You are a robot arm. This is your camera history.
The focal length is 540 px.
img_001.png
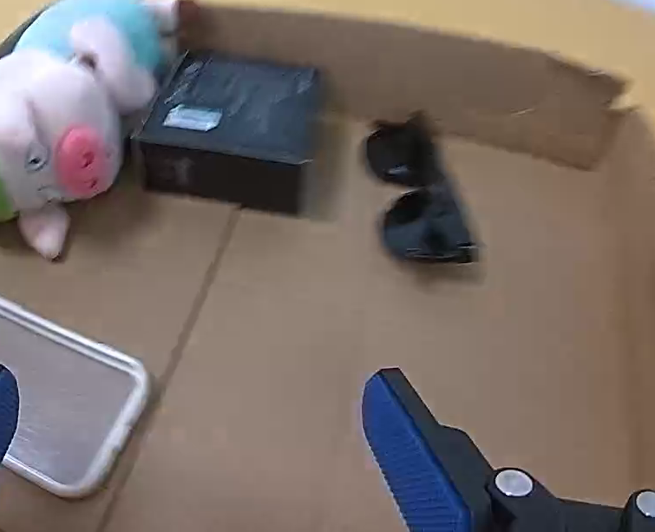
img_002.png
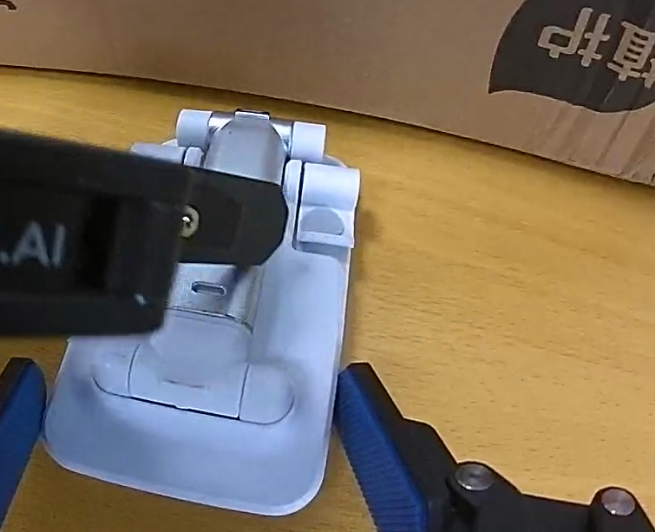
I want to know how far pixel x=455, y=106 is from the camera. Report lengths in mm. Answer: 170
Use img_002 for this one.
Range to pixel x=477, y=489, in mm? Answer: 83
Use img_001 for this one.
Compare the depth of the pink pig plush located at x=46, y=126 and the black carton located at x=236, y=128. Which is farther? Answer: black carton
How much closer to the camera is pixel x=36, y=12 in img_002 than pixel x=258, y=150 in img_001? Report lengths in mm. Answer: 134
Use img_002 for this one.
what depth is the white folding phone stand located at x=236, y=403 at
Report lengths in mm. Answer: 109
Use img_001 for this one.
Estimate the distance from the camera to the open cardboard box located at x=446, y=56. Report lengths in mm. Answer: 350
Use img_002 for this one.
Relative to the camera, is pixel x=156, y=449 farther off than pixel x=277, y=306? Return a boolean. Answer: false
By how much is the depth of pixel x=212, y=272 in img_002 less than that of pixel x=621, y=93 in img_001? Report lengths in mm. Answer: 226
